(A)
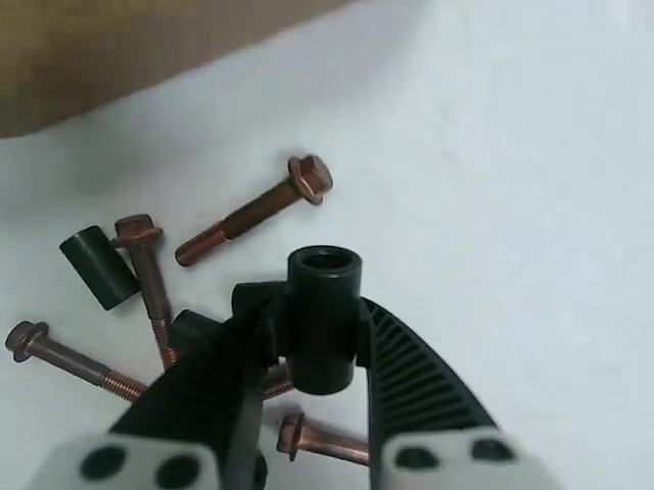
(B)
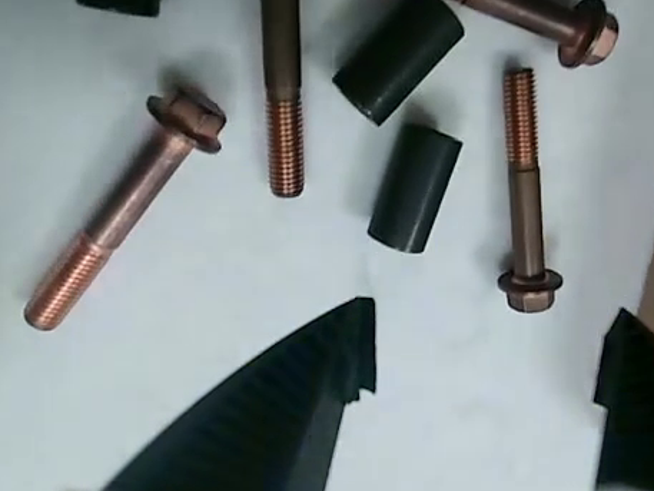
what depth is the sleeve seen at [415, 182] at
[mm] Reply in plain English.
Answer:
Estimated at 177 millimetres.
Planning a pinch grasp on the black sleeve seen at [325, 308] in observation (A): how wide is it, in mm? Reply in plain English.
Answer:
19 millimetres, roughly.
